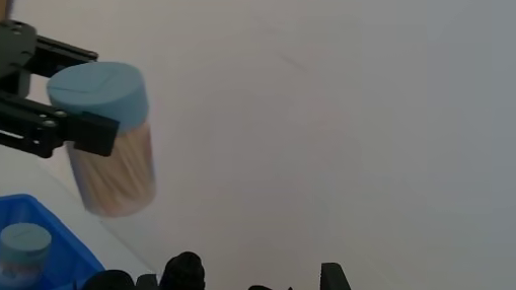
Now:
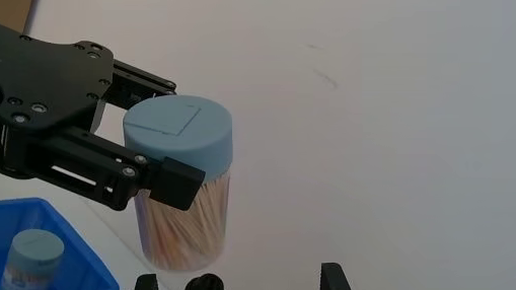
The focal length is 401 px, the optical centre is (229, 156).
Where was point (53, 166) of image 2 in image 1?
moved
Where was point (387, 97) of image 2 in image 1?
[349, 76]
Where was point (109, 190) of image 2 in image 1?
moved
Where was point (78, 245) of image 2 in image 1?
[65, 236]
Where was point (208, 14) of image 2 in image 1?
[178, 5]
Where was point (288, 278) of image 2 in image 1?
[268, 254]
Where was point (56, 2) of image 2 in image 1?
[30, 1]
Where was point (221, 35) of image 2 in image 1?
[191, 25]
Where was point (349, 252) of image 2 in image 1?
[322, 225]
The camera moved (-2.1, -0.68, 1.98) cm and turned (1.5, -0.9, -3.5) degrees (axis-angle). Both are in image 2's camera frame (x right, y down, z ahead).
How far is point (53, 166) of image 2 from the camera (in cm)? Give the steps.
Same point in image 1: it moved, so can't triangulate
Depth by eye ≈ 15.0 cm
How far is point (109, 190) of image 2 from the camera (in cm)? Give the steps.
Same point in image 1: it moved, so can't triangulate
Depth by eye ≈ 15.2 cm
